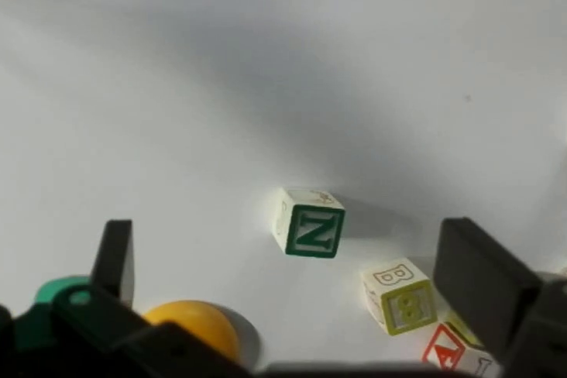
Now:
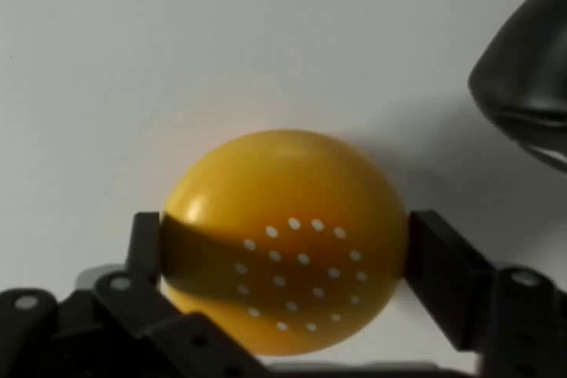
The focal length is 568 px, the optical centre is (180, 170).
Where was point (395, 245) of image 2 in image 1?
moved
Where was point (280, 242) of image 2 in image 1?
out of view
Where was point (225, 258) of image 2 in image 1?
out of view
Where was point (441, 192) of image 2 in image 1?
out of view
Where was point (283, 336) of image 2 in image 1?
out of view
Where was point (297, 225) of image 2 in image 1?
out of view
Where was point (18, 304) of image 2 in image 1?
on the gripper
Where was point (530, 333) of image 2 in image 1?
on the gripper
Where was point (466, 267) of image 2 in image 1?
on the gripper
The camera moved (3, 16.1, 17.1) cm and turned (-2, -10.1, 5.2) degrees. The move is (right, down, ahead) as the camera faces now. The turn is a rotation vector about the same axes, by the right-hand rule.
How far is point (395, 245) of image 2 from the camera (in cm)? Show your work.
Same point in image 1: it moved, so can't triangulate
Estimated depth ≈ 15.5 cm
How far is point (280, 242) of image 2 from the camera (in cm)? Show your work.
Same point in image 1: out of view, so can't triangulate
Estimated depth ≈ 15.1 cm
